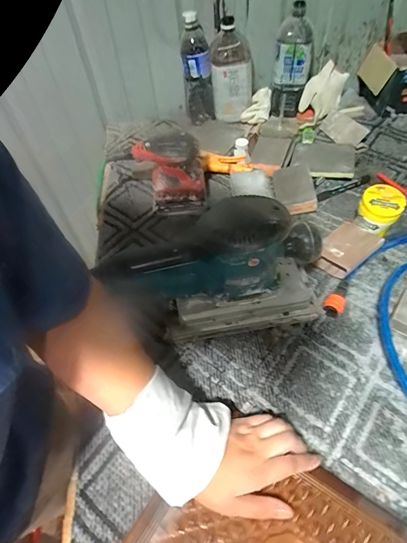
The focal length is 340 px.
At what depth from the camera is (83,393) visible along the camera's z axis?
0.333m

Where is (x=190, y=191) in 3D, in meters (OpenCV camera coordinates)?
(-0.025, -0.150, 0.646)

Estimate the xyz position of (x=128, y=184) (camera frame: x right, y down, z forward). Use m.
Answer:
(-0.160, -0.185, 0.732)

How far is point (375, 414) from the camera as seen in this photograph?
43.2 cm

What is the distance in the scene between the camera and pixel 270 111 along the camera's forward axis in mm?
853

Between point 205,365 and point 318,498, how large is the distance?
200 millimetres

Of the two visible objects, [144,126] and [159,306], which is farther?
[144,126]

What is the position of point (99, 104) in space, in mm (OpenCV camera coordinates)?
(-265, -427, 877)

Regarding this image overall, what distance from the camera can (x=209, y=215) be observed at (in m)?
0.406

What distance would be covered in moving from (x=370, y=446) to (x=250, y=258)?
0.267 meters

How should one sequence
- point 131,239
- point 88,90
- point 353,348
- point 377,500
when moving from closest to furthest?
point 377,500 < point 353,348 < point 131,239 < point 88,90

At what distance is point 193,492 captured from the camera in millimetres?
345

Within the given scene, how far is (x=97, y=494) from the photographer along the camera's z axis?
39.1 centimetres

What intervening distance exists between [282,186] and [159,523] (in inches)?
22.05

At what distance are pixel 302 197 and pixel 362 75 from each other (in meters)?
0.462

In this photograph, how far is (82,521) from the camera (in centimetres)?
37.5

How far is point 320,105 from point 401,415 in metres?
0.703

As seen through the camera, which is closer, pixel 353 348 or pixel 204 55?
pixel 353 348

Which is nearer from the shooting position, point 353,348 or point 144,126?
point 353,348

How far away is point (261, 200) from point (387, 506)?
0.367 meters

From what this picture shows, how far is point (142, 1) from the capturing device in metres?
0.677

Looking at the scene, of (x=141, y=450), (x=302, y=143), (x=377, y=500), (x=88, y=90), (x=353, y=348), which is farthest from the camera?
(x=88, y=90)

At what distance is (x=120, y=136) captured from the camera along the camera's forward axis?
2.810ft
